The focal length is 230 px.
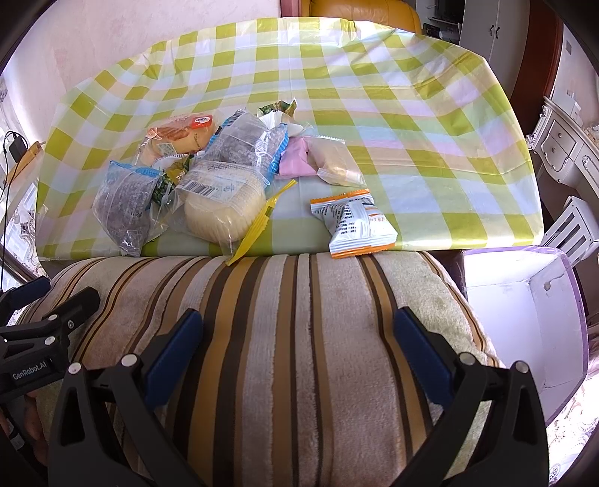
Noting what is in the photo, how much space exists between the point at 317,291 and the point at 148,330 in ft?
0.314

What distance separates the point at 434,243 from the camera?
0.191 m

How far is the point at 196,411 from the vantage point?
68 mm

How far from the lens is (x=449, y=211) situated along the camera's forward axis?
20.5 centimetres

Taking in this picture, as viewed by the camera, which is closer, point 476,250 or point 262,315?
point 262,315

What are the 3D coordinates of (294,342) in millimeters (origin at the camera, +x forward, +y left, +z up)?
(96, 2, -42)

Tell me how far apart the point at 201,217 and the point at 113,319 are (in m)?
0.097

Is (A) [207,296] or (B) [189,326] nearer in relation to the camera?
(B) [189,326]

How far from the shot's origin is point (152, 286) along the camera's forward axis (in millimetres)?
124

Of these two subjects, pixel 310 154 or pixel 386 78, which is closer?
pixel 310 154

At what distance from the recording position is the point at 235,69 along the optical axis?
42.8 cm

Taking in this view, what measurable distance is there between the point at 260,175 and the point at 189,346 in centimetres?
14.7

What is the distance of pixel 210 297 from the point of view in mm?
120

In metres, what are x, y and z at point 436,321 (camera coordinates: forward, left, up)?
(0.107, -0.077, -0.042)

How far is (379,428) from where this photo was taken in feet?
0.202

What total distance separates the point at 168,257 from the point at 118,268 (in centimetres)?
4.6

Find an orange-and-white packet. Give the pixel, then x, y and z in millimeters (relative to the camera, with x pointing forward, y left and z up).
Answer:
[356, 225], at (163, -42, 16)

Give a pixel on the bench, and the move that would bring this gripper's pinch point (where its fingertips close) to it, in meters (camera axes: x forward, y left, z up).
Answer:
(374, 94), offset (0.228, -0.146, 0.331)

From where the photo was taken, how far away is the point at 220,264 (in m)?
0.155
